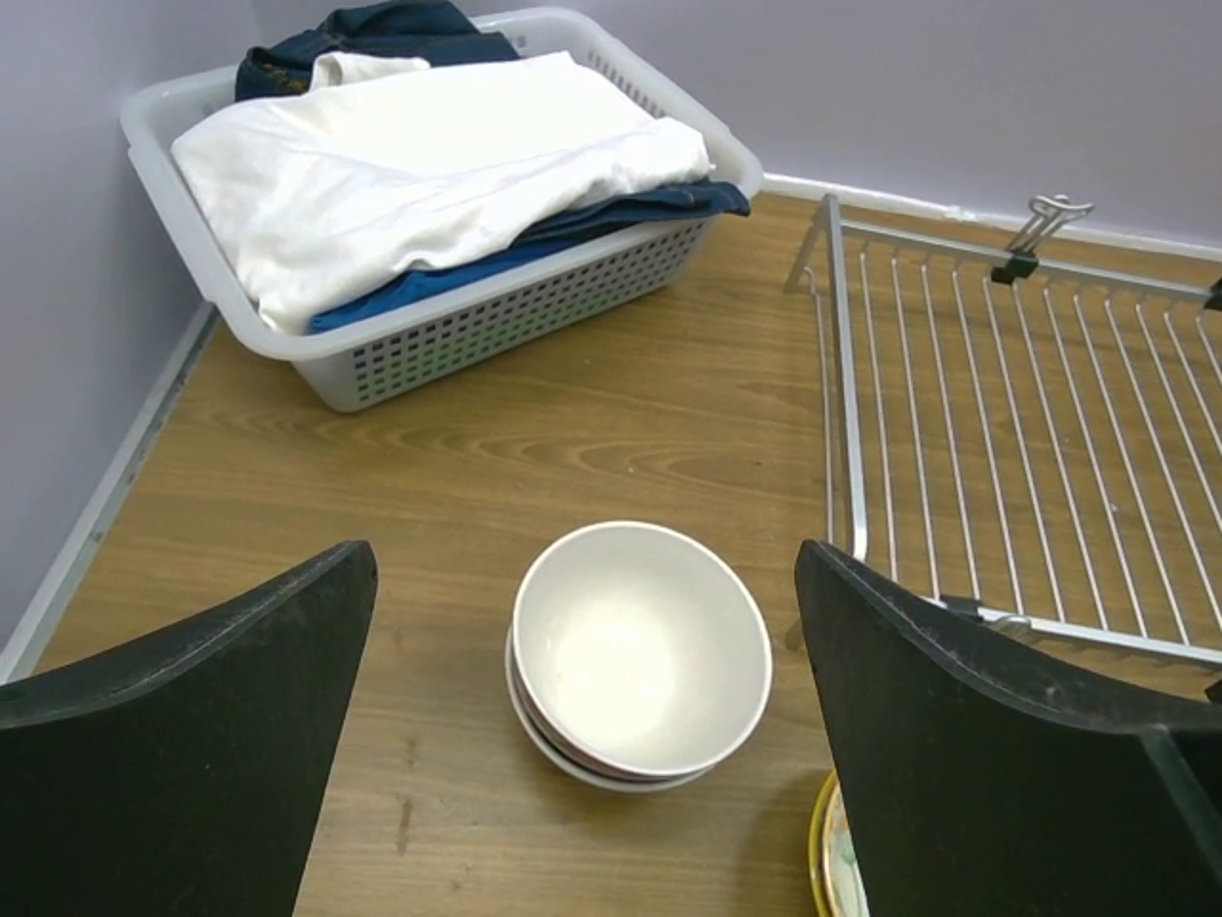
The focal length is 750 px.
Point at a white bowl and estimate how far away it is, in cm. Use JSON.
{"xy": [642, 654], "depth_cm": 37.9}
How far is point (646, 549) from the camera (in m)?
0.36
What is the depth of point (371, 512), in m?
0.44
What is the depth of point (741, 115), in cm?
65.1
